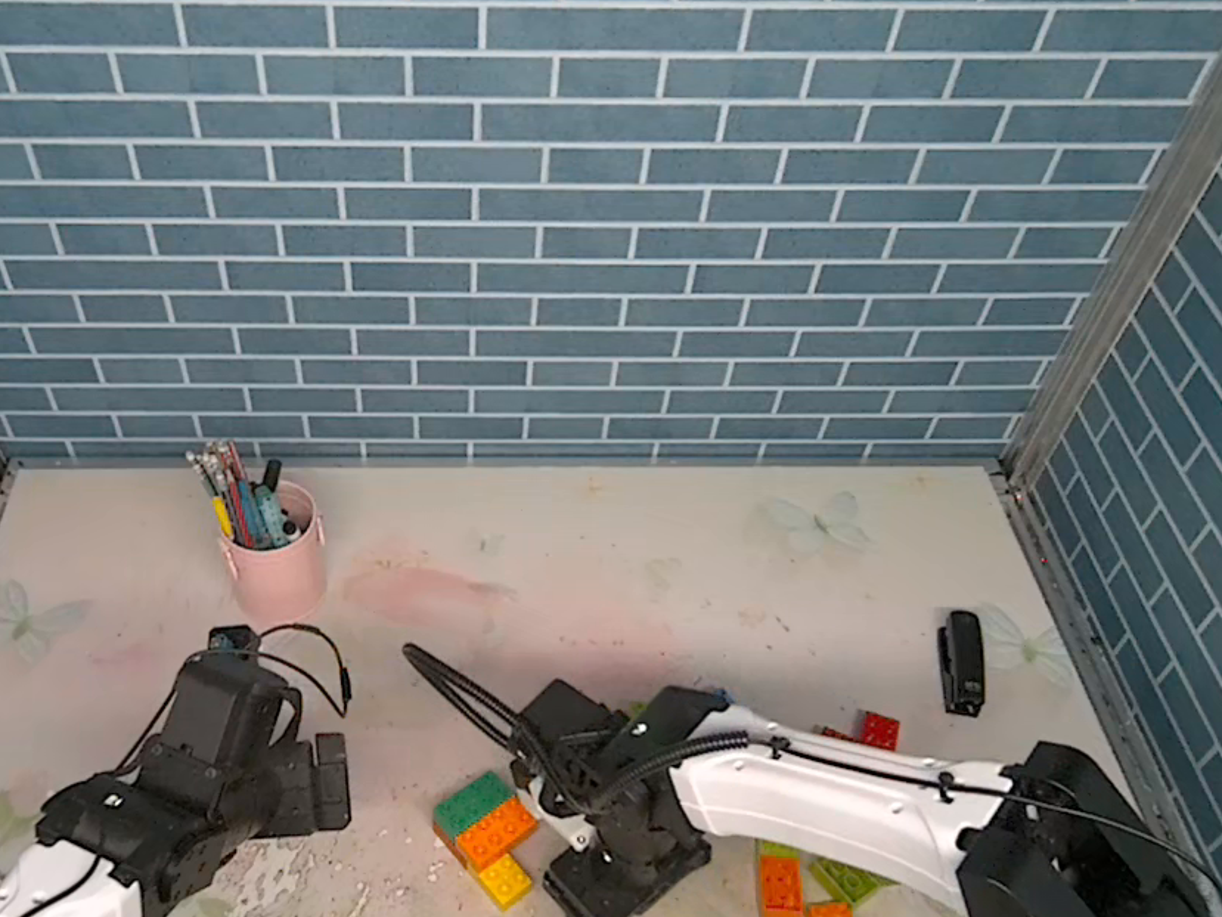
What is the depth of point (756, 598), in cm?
112.1
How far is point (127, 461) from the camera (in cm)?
125.6
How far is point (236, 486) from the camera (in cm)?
100.0
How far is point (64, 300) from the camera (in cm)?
110.0
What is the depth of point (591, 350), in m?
1.15
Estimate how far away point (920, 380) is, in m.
1.19
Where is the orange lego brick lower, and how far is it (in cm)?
(781, 888), 90.8 cm
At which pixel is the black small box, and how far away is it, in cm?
(955, 648), 104.4 cm
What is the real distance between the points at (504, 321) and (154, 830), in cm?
70.2
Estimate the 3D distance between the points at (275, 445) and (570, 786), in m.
0.67
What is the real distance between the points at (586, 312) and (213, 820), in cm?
68.7
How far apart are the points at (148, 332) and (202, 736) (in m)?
0.63
